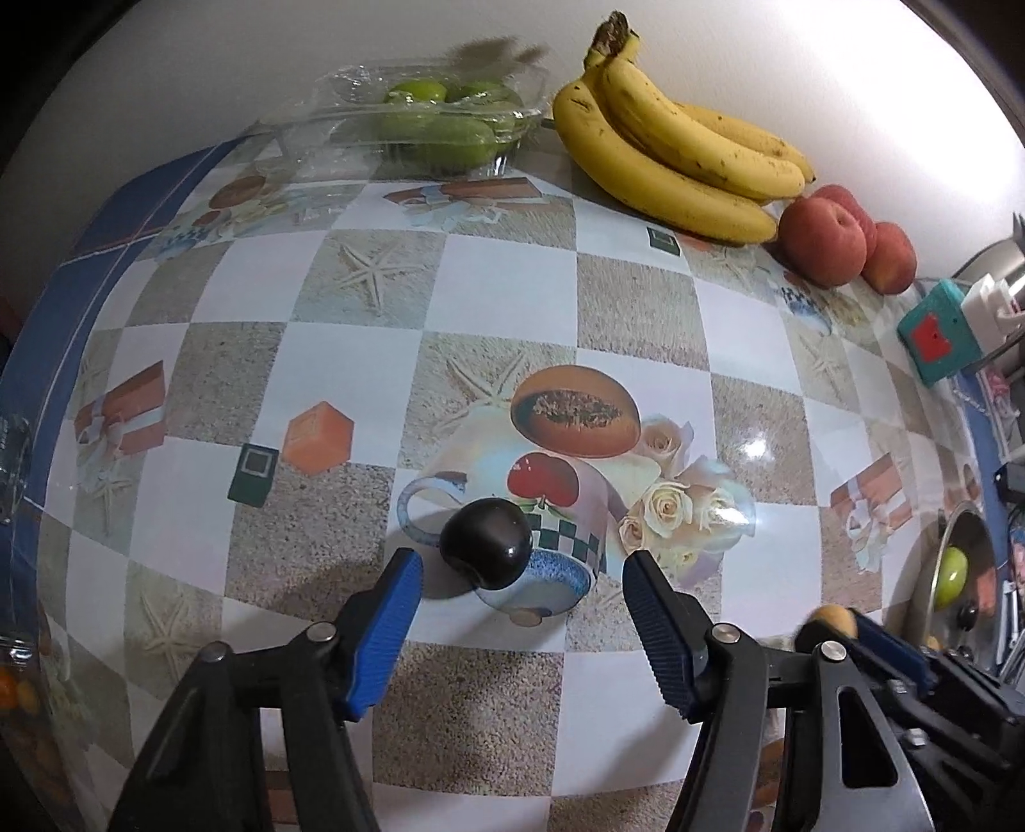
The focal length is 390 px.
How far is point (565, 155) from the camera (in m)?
0.23
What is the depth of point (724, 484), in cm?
15.5
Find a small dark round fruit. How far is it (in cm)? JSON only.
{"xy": [485, 541], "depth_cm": 11.5}
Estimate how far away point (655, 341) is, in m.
0.17
